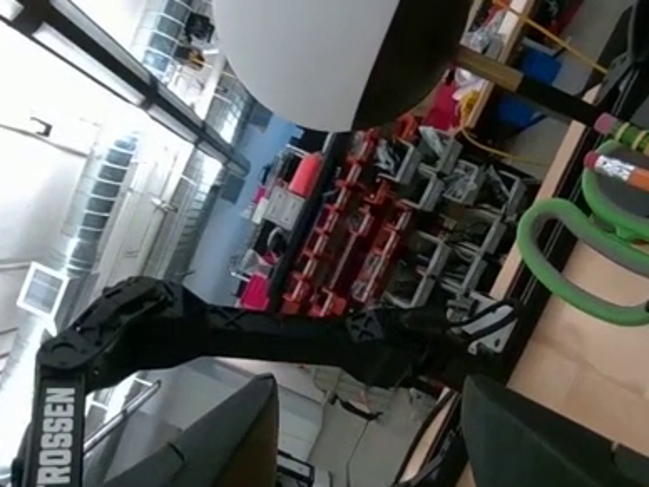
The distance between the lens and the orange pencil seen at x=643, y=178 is 210 mm.
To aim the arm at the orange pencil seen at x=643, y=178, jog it 116 mm to the right and 28 mm up.
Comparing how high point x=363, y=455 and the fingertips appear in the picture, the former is lower.
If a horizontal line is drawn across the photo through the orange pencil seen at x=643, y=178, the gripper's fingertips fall below it.
